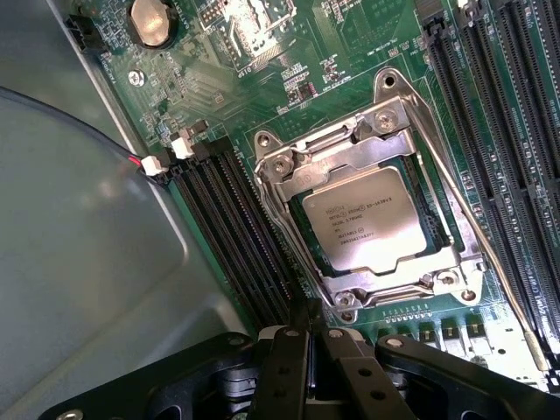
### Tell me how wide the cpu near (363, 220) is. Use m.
0.043 m

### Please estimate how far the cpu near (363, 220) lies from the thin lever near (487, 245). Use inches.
1.9 in

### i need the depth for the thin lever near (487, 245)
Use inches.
5.3 in

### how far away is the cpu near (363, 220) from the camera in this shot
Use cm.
14.4 cm

